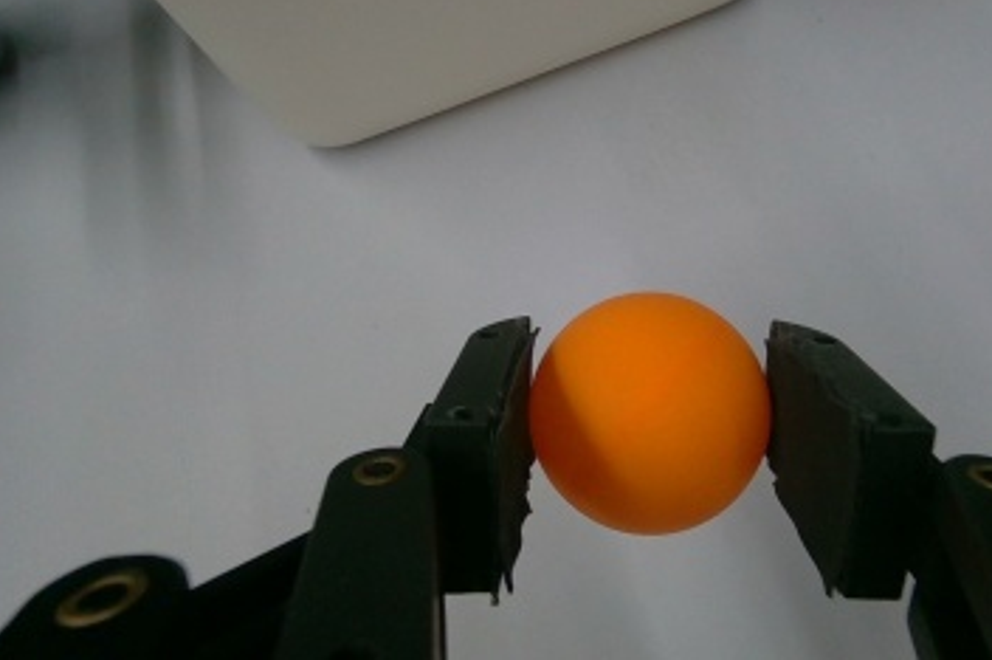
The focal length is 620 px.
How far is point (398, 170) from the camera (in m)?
0.277
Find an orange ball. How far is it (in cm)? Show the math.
Position in the image: (649, 387)
Edge pixels: (531, 414), (767, 414)
Span in pixels = 767 − 531 = 236 px
Real span ≈ 3.5 cm
Distance from the camera = focal length × real span ÷ span in pixels = 620 × 3.5 ÷ 236 = 9.2 cm
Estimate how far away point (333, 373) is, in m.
0.241
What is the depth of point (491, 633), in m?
0.199
